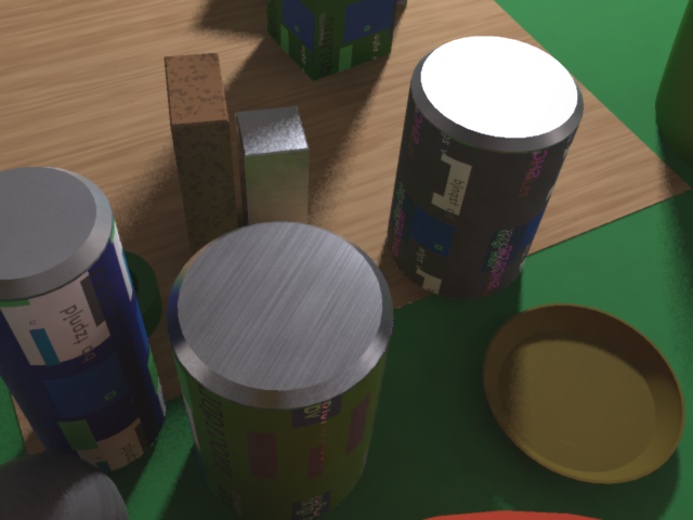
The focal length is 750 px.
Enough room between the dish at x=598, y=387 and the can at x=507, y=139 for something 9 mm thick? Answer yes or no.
Yes
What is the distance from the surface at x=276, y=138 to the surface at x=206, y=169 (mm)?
42 mm
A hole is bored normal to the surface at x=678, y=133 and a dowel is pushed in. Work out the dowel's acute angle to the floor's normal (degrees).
83°
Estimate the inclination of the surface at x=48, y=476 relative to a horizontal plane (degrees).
29°
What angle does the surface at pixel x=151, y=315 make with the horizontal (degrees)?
89°
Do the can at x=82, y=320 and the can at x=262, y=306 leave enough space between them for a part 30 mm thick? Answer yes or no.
No
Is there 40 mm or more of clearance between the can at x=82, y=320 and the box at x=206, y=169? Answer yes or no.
Yes
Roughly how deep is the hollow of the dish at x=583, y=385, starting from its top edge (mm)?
10 mm
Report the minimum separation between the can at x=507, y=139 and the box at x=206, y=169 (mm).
77 mm
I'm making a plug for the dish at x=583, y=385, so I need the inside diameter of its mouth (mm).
89 mm
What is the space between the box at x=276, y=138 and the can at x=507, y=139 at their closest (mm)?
42 mm
